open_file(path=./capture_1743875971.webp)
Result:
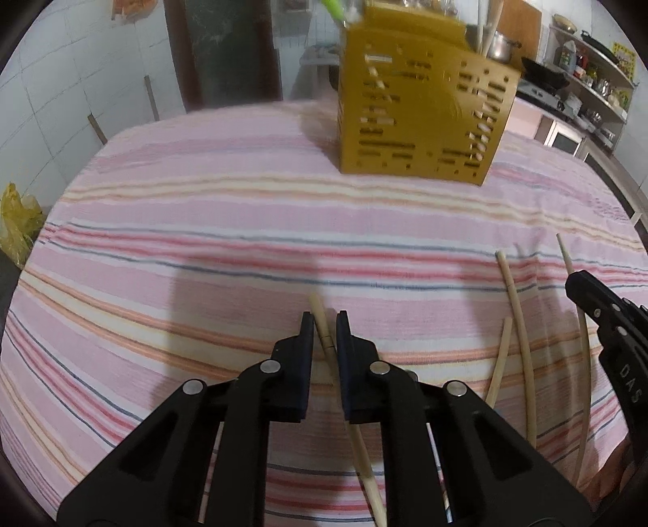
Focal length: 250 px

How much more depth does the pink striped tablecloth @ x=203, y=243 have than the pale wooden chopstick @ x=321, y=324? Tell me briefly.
Around 3 cm deeper.

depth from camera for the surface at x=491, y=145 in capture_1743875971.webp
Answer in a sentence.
It's roughly 18 cm from the lens.

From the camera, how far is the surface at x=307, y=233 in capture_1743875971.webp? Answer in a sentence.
It's roughly 17 cm from the lens.

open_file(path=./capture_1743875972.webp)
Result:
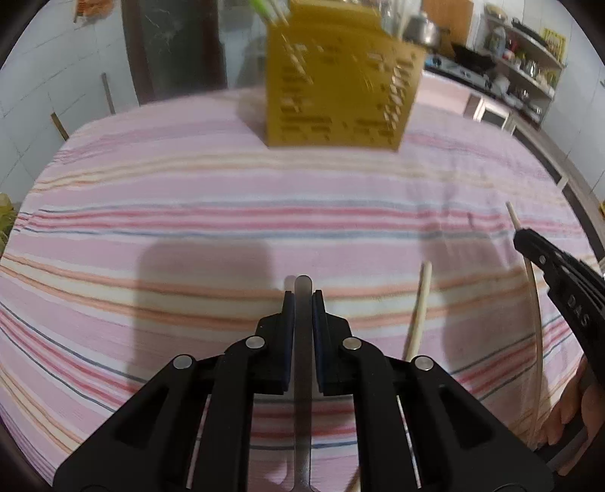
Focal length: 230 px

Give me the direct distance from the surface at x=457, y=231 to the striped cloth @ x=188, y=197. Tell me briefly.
24 cm or so.

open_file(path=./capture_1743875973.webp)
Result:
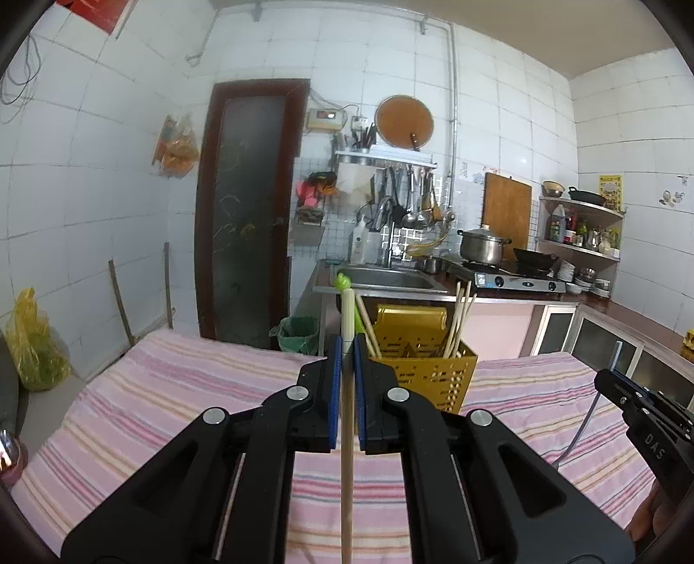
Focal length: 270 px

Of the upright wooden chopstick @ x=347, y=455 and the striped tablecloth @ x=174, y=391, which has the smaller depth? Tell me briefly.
Closer: the upright wooden chopstick

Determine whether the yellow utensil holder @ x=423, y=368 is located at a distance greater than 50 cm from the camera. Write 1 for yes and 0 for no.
0

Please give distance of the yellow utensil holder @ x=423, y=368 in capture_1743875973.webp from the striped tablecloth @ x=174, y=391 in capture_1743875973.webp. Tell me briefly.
Straight line: 37 cm.

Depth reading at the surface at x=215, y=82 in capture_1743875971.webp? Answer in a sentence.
The depth is 115 cm.

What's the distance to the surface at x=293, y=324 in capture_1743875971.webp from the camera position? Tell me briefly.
Somewhere near 13 cm.

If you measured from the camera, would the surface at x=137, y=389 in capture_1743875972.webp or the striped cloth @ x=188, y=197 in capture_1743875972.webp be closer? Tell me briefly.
Going with the surface at x=137, y=389 in capture_1743875972.webp.

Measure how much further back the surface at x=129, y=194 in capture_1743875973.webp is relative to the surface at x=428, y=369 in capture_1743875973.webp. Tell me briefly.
74 cm more distance.

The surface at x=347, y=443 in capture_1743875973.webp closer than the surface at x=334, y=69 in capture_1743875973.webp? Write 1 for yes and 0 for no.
1

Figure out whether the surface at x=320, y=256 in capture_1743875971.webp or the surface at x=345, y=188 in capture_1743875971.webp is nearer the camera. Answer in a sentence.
The nearer one is the surface at x=320, y=256 in capture_1743875971.webp.

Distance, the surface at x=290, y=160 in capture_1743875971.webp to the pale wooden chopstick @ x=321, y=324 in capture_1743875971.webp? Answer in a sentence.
I get 16 cm.

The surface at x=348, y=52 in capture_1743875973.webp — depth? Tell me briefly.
129 cm or so.

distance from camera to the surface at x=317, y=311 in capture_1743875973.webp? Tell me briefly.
Roughly 166 cm.

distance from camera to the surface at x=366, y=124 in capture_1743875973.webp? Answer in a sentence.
The surface at x=366, y=124 in capture_1743875973.webp sits about 140 cm away.

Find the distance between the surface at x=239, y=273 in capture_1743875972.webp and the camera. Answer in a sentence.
Its depth is about 15 cm.

